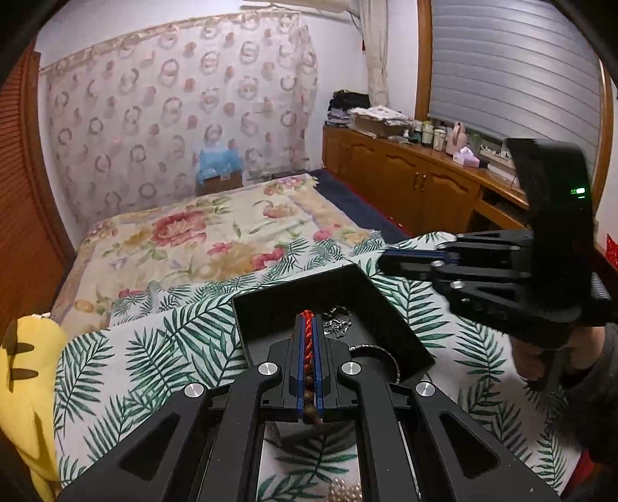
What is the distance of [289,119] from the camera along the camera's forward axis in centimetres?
176.6

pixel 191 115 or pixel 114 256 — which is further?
pixel 191 115

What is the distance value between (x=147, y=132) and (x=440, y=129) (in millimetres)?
2158

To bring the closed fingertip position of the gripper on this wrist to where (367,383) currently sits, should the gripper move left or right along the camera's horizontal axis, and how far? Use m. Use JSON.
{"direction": "right", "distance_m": 0.020}

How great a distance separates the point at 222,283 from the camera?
2.200ft

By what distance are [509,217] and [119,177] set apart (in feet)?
8.418

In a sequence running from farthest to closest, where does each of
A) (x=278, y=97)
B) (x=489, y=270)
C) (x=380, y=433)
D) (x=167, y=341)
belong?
(x=278, y=97) → (x=167, y=341) → (x=489, y=270) → (x=380, y=433)

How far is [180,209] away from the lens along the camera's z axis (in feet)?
3.499

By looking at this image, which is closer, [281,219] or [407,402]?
[407,402]

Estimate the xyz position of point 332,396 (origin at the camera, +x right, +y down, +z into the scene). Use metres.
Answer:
(0.008, 0.044, 0.070)

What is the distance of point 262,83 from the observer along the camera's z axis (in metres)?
1.491

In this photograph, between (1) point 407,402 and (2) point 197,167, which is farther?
(2) point 197,167

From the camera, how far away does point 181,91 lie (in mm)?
1241

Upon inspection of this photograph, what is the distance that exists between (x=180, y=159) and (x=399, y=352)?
6.454 ft

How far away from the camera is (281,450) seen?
0.147 metres

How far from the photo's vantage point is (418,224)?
4.700ft

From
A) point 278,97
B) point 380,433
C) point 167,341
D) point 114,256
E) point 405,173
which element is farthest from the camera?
point 278,97

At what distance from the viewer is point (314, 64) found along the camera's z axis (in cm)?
153.3

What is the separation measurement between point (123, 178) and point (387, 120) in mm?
2018

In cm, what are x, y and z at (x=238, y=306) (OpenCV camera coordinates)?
(-6.3, 3.9, 20.3)

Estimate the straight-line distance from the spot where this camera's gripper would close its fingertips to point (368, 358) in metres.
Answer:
0.117

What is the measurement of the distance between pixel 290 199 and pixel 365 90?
1.619 m

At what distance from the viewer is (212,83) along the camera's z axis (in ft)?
4.351

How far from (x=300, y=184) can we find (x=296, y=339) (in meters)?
1.272

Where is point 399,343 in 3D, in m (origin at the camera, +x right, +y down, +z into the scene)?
(0.080, 0.071, 0.192)

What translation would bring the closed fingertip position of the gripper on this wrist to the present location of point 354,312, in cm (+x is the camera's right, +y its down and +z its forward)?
(4.9, 1.9, 12.0)

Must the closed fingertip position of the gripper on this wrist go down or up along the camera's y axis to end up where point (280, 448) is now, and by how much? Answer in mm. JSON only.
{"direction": "down", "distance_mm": 116}
